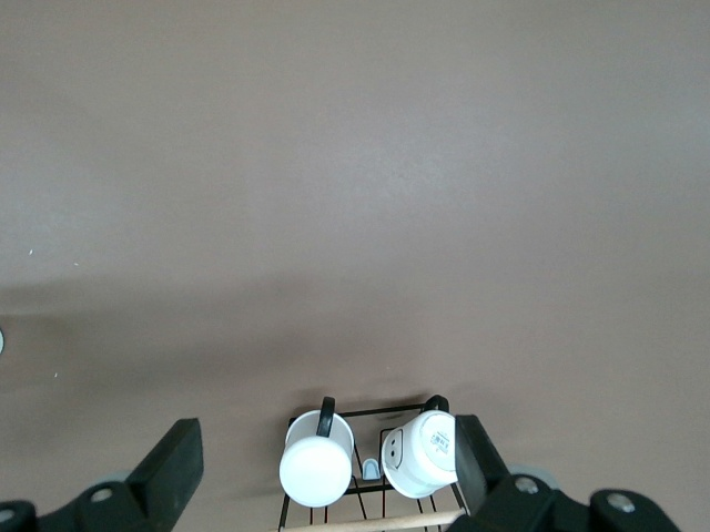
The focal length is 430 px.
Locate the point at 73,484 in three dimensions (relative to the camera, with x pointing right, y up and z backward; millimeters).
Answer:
(-439, -336, -657)

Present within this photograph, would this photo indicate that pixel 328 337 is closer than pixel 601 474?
Yes

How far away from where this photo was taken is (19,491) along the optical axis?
65.3 centimetres

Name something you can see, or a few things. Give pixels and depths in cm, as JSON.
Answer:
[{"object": "mug rack", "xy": [365, 467], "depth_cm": 55.6}]

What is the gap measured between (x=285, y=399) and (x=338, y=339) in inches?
4.90

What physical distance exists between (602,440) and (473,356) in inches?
10.33

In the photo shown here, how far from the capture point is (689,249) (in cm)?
64.7

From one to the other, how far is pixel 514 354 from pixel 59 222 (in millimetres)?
695

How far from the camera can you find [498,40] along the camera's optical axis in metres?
0.59

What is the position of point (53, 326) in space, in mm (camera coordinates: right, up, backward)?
(-446, -86, -623)

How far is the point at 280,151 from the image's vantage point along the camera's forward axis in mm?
603

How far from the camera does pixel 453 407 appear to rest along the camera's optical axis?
66.6 cm

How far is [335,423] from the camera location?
1.882 ft

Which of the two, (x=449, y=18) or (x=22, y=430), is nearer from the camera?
(x=449, y=18)

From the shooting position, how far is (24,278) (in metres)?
0.61

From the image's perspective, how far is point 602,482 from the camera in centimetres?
69.5

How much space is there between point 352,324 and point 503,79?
41.3 centimetres

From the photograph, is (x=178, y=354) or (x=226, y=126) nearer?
(x=226, y=126)
